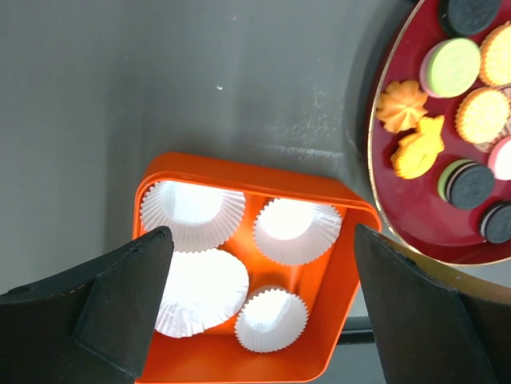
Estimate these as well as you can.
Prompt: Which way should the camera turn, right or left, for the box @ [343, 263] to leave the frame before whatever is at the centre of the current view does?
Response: Left.

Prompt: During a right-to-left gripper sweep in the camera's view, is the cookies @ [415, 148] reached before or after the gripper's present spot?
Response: Before.

